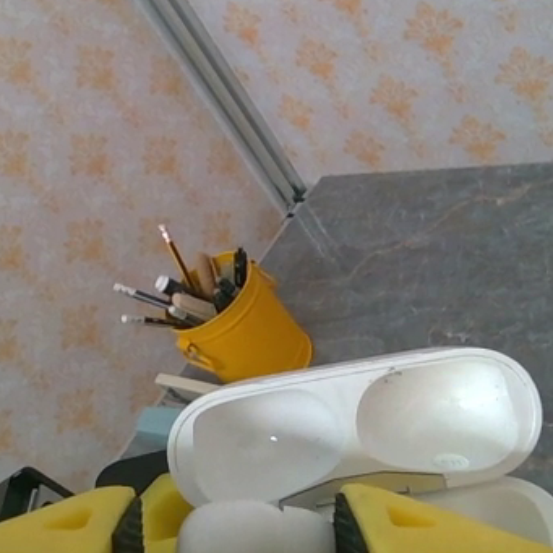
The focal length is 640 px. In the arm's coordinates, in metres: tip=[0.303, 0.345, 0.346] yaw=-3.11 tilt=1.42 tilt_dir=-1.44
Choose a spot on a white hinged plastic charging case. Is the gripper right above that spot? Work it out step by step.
White hinged plastic charging case: pixel (359, 430)
Spot straight below the gripper: (240, 517)
Gap right in the image ≈ 0.018 m
Gap up in the image ≈ 0.013 m
Image right, in the arm's axes = (cos(yaw), sin(yaw)) = (cos(-3.11), sin(-3.11)) = (-1.000, -0.032)
Image up, in the arm's axes = (-sin(yaw), cos(yaw)) = (0.032, -1.000)
Move = gap right · image right + gap up · image up = 0.018 · (-1.000, -0.032) + 0.013 · (0.032, -1.000) = (-0.018, -0.014) m
Goal = tip + move = (0.303, 0.345) + (-0.018, -0.014) = (0.285, 0.331) m
Length of the move = √((-0.018)² + (-0.014)²) = 0.023 m
Lined up (within 0.02 m)? 0.023 ≥ 0.02, so no
